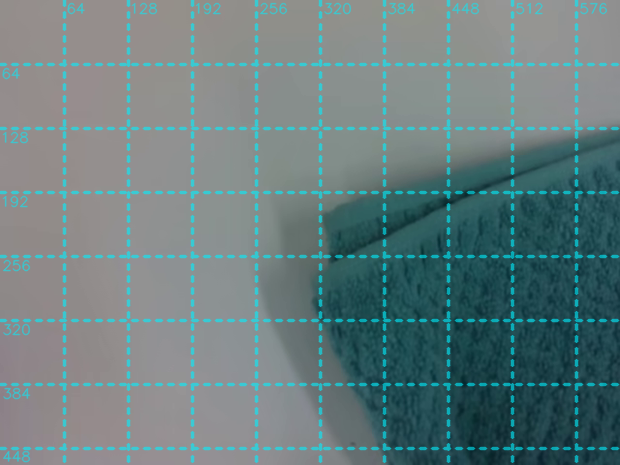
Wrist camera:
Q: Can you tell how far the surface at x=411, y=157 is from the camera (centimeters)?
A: about 17.4 cm
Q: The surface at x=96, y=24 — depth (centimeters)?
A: about 16.3 cm
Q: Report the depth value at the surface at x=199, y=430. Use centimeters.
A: about 17.6 cm
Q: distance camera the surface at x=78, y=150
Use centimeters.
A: about 16.5 cm
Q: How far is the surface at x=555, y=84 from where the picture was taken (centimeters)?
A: about 17.1 cm
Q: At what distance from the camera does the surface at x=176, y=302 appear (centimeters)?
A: about 17.2 cm
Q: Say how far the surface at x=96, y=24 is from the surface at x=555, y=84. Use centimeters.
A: about 12.9 cm
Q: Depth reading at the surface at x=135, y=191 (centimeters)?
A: about 16.8 cm
